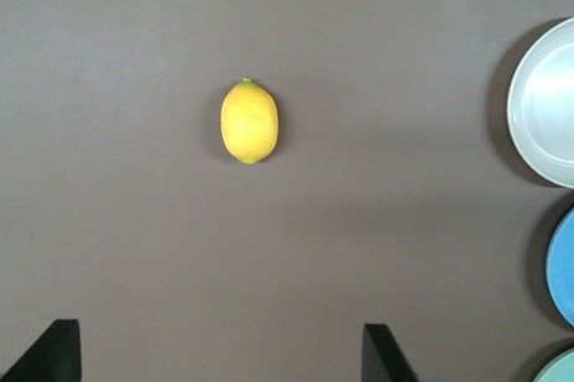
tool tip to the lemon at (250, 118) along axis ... 346 millimetres.
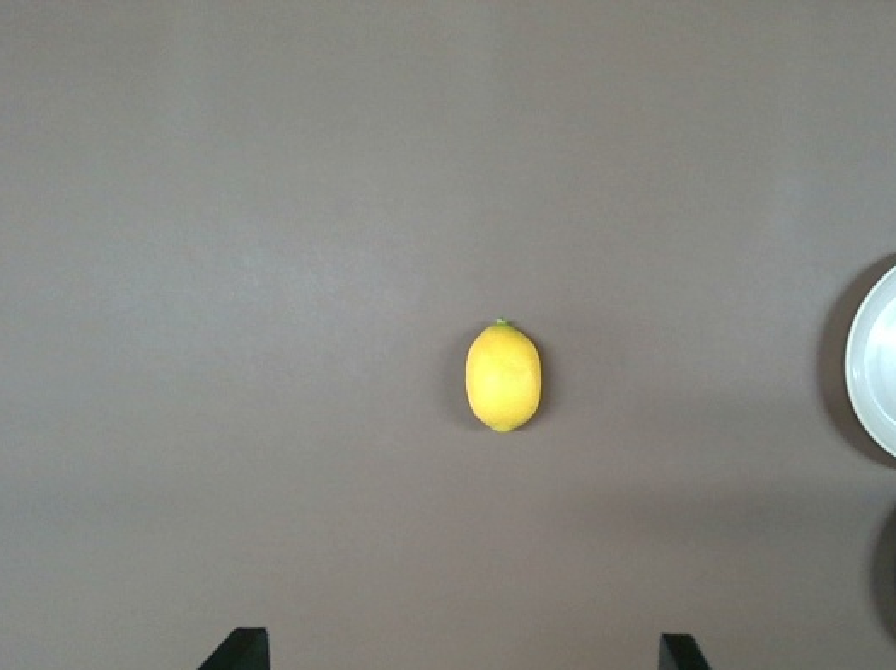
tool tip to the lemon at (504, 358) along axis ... 371 millimetres.
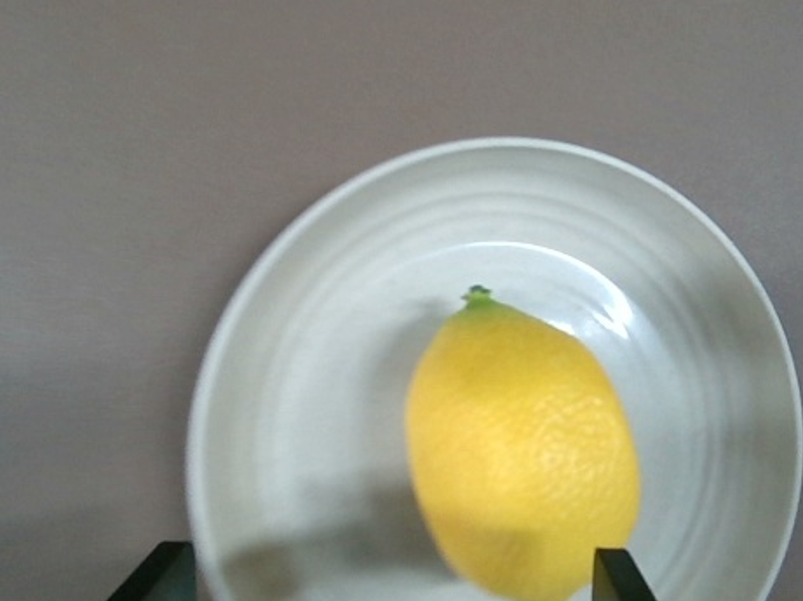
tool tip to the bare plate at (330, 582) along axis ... 44 millimetres.
